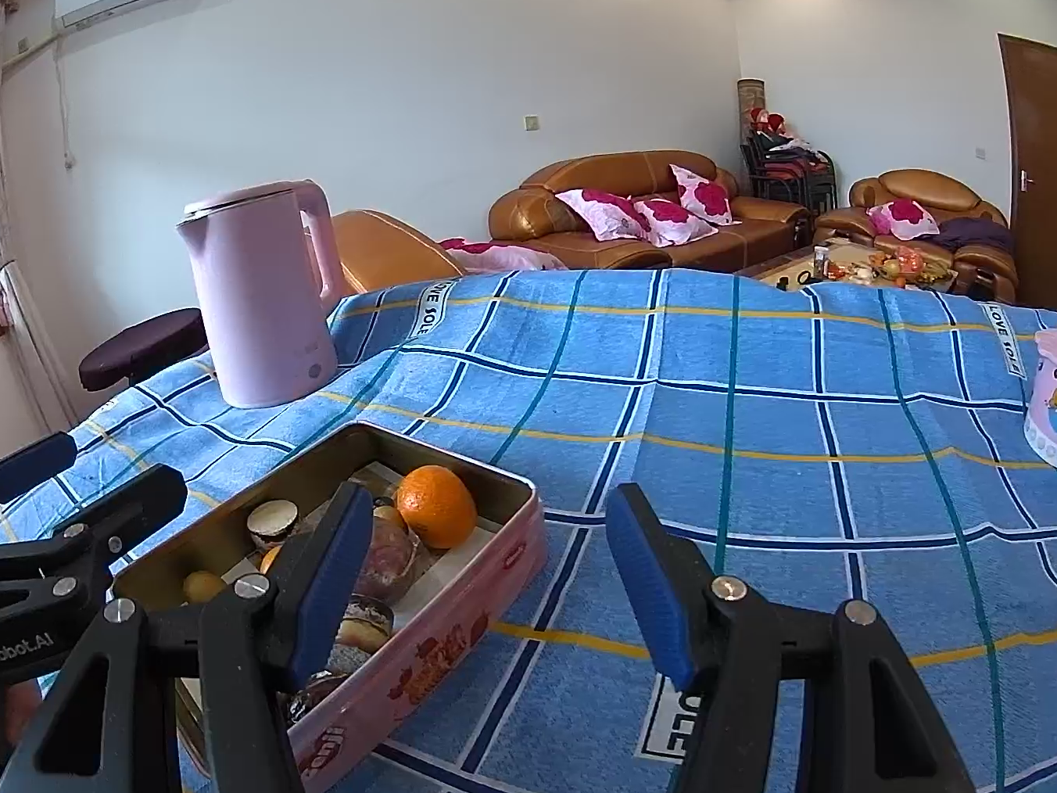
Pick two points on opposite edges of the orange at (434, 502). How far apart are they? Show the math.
Actual size ≈ 4.6 cm
Edge pixels: (407, 475), (468, 536)
Apparent size = √((468 - 407)² + (536 - 475)²) = 86 px
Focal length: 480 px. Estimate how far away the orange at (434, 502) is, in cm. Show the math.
Depth = focal length · actual size / apparent size = 480 · 4.6 / 86 = 25.7 cm
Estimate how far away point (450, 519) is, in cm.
23.7
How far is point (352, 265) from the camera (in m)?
1.20
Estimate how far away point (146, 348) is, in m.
1.45
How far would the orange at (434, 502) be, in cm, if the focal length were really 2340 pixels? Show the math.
Depth = focal length · actual size / apparent size = 2340 · 4.6 / 86 = 125.2 cm
